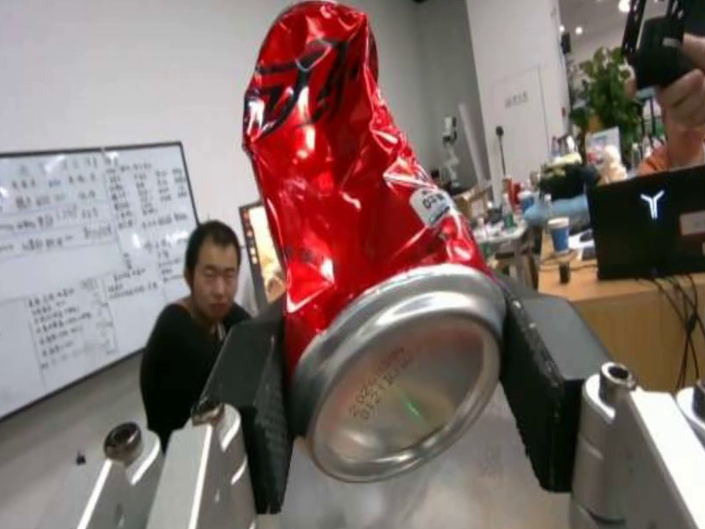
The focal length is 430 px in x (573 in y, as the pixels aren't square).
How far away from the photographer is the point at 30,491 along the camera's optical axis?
2.11m

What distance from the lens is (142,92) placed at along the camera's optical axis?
2.77m

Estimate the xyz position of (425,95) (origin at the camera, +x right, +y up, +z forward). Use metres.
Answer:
(1.147, 1.984, 6.683)

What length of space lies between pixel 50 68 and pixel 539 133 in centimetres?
521.9

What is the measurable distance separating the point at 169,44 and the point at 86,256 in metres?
1.33

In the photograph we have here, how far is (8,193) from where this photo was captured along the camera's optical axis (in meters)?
2.03

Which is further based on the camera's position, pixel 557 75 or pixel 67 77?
pixel 557 75

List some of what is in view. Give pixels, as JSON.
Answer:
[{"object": "crushed red can", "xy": [349, 202]}]

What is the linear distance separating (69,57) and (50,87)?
191 millimetres

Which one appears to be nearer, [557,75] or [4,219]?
[4,219]

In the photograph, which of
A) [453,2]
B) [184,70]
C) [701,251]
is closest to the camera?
[701,251]

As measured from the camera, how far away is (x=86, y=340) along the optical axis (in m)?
2.23

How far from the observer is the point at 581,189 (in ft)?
7.78

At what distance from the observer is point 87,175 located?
92.06 inches

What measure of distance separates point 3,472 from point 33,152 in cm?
118.1

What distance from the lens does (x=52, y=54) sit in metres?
2.35

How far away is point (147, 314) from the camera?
2530mm

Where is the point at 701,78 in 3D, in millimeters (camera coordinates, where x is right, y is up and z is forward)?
(484, 193, 581)
